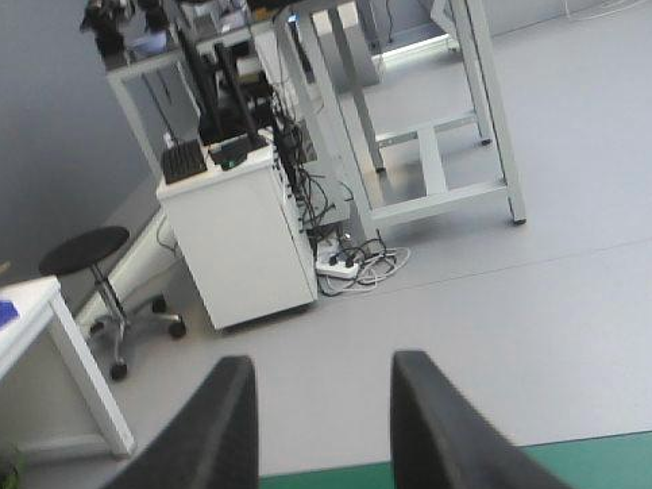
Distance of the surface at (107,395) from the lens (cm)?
Roughly 199 centimetres.
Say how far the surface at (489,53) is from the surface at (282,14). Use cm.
It's about 77 centimetres.
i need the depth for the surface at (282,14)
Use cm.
The camera is 242 centimetres from the surface at (282,14).
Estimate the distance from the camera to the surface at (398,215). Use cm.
The depth is 277 centimetres.
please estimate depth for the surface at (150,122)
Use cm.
I'd estimate 297 centimetres.
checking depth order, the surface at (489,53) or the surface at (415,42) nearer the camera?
I'd say the surface at (489,53).
